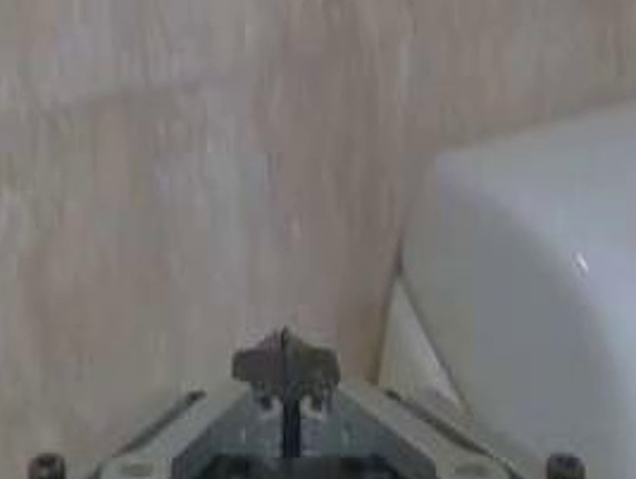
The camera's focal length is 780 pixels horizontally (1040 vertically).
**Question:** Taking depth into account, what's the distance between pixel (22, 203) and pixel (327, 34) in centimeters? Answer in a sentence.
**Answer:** The real-world distance between pixel (22, 203) and pixel (327, 34) is approximately 13.4cm.

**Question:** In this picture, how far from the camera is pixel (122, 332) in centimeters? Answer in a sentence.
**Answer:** The range from the camera to pixel (122, 332) is 34.1cm.

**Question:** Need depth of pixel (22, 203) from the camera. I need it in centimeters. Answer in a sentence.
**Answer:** From the viewpoint of this photo, pixel (22, 203) is 30.4cm away.

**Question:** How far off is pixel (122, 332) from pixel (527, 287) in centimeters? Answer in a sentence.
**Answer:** As the crow flies, pixel (527, 287) to pixel (122, 332) is 17.8cm.

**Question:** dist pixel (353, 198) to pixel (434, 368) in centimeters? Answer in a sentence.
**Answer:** A straight line from pixel (353, 198) to pixel (434, 368) would be 7.9cm long.

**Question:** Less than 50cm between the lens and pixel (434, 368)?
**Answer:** Yep.

